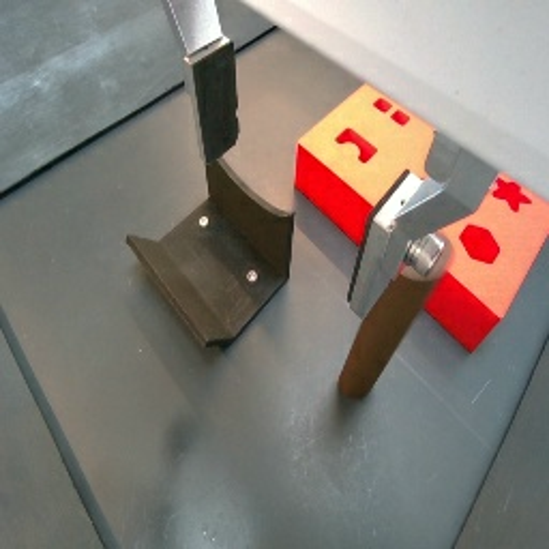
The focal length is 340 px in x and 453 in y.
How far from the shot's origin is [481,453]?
272 millimetres

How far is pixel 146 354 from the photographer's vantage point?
0.304 meters

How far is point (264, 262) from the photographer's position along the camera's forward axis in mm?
342

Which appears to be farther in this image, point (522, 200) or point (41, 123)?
point (41, 123)

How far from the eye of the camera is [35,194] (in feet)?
1.272

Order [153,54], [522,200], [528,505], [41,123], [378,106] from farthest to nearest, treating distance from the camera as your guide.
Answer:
[153,54] → [41,123] → [378,106] → [522,200] → [528,505]

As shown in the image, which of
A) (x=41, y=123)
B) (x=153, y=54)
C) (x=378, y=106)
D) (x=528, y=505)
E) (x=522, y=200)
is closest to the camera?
(x=528, y=505)

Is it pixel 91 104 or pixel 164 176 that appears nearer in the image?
pixel 164 176

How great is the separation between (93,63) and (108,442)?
44.1 cm

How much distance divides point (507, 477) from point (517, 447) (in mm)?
23

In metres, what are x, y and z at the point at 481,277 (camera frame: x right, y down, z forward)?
(0.184, 0.002, 0.286)

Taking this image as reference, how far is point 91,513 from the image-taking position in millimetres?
249

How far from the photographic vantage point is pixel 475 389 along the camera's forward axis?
0.295 m

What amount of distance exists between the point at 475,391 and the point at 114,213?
0.389 meters

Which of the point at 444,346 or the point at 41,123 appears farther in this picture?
the point at 41,123

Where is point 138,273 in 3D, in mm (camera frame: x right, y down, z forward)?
(-133, -1, 342)

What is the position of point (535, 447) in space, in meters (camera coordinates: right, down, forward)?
(0.202, 0.098, 0.251)

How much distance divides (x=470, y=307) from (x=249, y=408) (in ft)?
0.660

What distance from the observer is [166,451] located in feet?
0.882

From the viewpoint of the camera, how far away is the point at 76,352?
30.3 centimetres

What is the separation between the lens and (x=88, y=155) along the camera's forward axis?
1.372 feet

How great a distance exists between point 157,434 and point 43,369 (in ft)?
0.381

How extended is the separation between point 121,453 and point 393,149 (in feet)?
1.114
